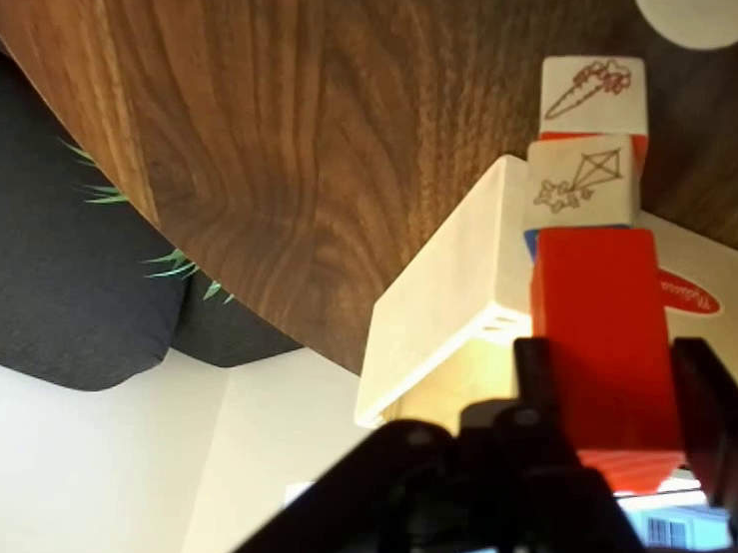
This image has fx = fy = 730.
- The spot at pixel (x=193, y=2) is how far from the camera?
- 22.5 centimeters
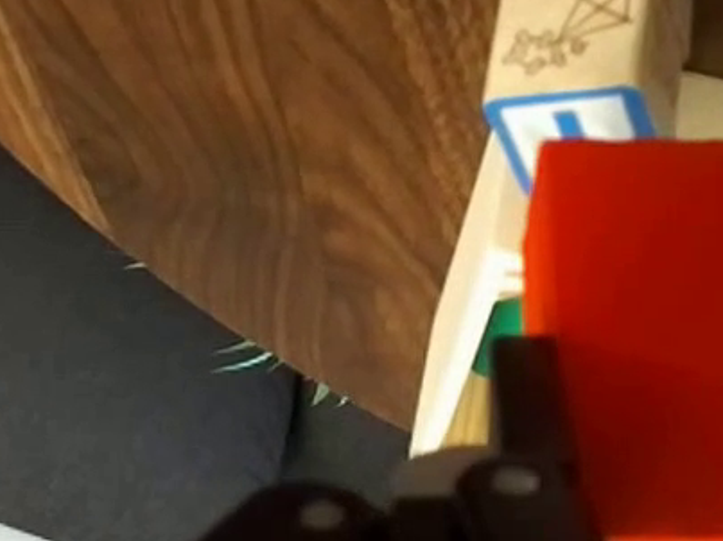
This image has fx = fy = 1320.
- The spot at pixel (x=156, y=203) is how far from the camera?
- 38.6 centimeters
